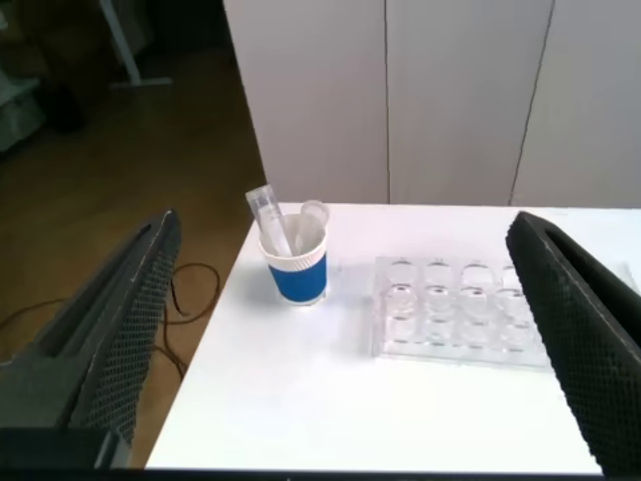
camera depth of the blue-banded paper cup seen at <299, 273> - 0.468 metres.
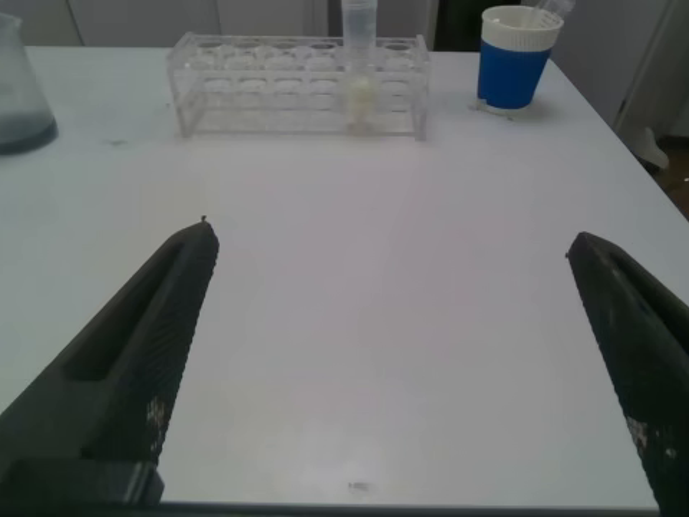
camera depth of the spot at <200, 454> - 0.225 metres.
